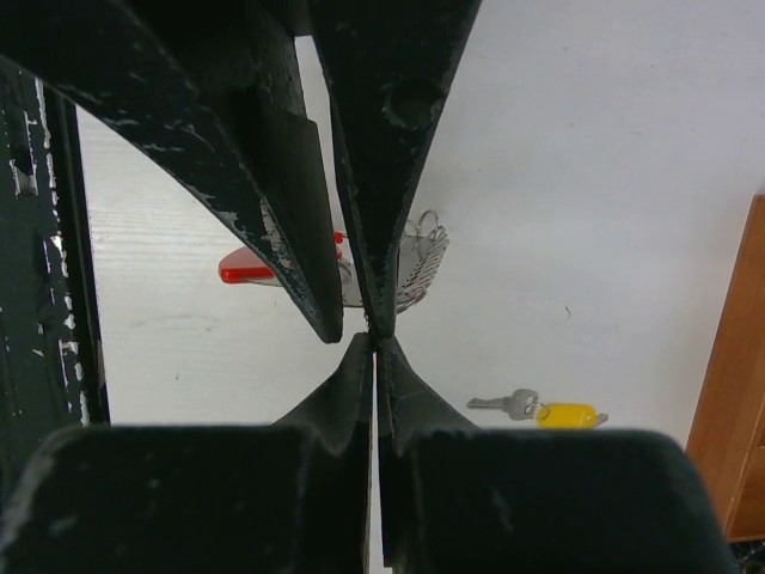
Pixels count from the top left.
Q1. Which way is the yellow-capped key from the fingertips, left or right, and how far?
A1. right: 14cm

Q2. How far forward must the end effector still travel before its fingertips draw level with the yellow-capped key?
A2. around 6cm

